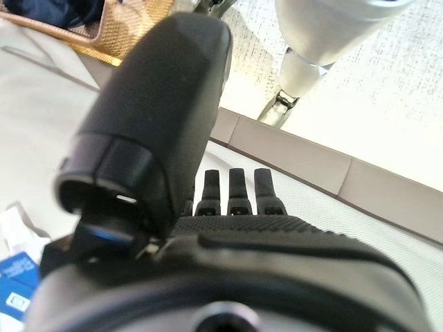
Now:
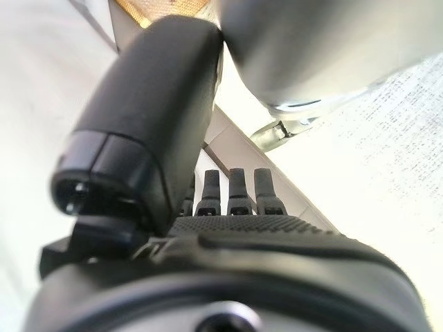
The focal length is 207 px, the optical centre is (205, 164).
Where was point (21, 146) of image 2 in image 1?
[50, 220]
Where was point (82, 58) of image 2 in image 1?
[71, 115]
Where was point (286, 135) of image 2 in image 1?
[288, 107]
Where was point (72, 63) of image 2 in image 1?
[64, 123]
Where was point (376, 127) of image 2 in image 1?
[364, 65]
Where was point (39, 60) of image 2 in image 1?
[31, 133]
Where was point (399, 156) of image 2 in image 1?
[397, 81]
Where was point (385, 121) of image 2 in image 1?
[370, 56]
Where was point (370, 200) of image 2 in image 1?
[392, 133]
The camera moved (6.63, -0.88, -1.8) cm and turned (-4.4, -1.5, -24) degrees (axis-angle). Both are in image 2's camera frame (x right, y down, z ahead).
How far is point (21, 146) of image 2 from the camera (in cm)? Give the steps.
Same point in image 1: (50, 220)
Lens distortion: small
With the camera's turn undone = (50, 220) rotated by (4.4, 1.5, 24) degrees = (53, 138)
Shift in x = 53 - 21 = 32 px
Pixels from centre = 53 - 205 = -152 px
Depth = (focal length × move right - pixels from centre × move ahead) / shift = (207 × 6.63 - (-152) × (-1.8)) / 32 = (1372.41 - 273.6) / 32 = 1098.81 / 32 = 34.3 cm
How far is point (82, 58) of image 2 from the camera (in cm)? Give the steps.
Same point in image 1: (71, 115)
Lens distortion: small
With the camera's turn undone = (71, 115) rotated by (4.4, 1.5, 24) degrees = (109, 49)
Shift in x = 109 - 82 = 27 px
Pixels from centre = 109 - 205 = -96 px
Depth = (focal length × move right - pixels from centre × move ahead) / shift = (207 × 6.63 - (-96) × (-1.8)) / 27 = (1372.41 - 172.8) / 27 = 1199.61 / 27 = 44.4 cm
